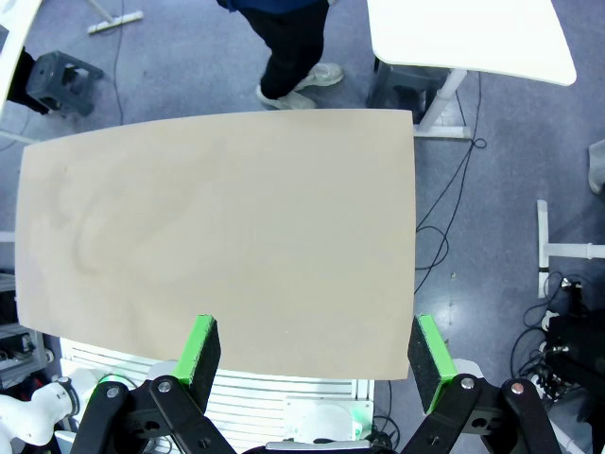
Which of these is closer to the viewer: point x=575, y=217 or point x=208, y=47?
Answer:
That would be point x=575, y=217.
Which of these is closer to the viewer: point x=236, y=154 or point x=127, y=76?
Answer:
That would be point x=236, y=154.
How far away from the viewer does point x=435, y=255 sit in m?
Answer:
1.56 meters from the camera.
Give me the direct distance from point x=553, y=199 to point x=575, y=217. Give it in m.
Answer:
Around 0.19 meters, point to point.
